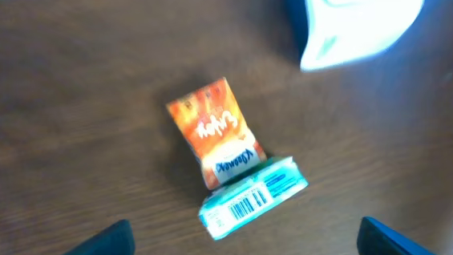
does the gripper's pointing line pass within 0.54 inches of the orange bag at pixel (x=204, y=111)
(Y/N)
N
Project the fingertip-to-orange bag vector onto the approach axis: how long is it?
It's 5 inches.
